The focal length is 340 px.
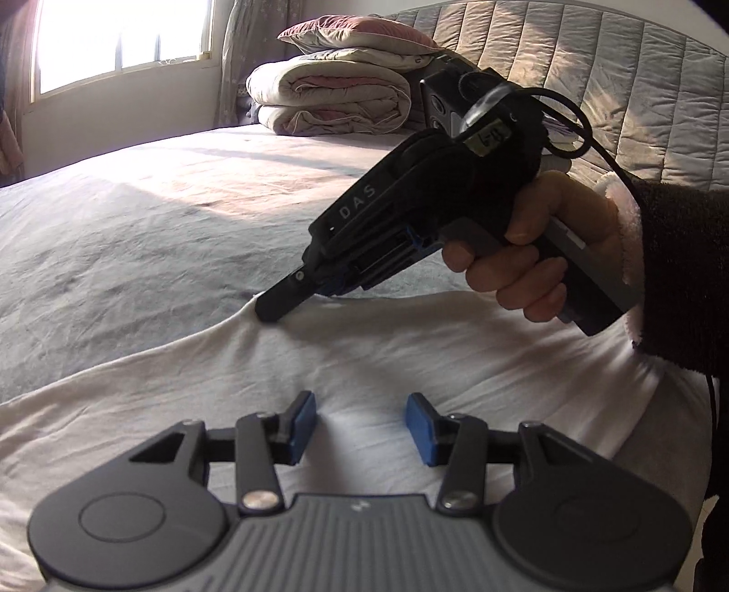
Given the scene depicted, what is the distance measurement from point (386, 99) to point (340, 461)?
4.035 feet

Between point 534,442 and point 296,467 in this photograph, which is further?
point 296,467

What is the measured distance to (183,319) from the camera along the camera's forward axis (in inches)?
8.11

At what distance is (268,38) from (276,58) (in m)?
0.18

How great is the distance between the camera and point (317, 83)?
2.942ft

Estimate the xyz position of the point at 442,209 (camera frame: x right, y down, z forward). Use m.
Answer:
(0.042, -0.057, 0.164)

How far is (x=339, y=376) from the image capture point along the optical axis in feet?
0.57

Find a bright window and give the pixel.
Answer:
(122, 36)

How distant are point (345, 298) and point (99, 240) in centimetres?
31.7

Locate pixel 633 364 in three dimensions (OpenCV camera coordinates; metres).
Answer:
(0.207, 0.033, 0.195)

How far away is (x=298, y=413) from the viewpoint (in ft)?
0.39

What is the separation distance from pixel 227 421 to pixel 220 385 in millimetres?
23

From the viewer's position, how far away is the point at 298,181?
49.9cm

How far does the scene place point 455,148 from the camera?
14.2cm

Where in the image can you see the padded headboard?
(569, 68)

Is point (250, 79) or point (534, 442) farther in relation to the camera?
point (250, 79)

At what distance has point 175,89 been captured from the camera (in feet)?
5.55

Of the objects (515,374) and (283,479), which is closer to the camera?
(283,479)

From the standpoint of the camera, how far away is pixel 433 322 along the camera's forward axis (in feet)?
0.71

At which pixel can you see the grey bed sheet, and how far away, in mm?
(136, 237), 310 mm

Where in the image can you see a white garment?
(410, 355)
